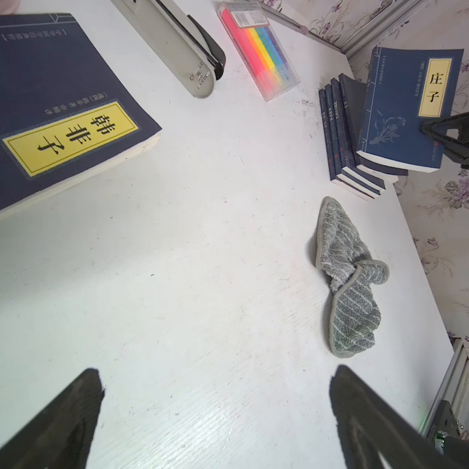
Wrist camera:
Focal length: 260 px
How much up or down, in end-effector terms, separates the jaws' aim from the yellow title label at <44, 147>?
[A] 5.3 centimetres down [B] 5.3 centimetres up
Answer: B
Is the yellow title label at <44, 147> left or right of the gripper, and by how much?
[A] 12.5 centimetres left [B] 12.5 centimetres right
Answer: A
How far ahead of the fingertips, along the approach axis, is the yellow title label at <44, 147>?
[A] 39.7 centimetres [B] 22.8 centimetres [C] 13.1 centimetres [D] 7.5 centimetres
Answer: C
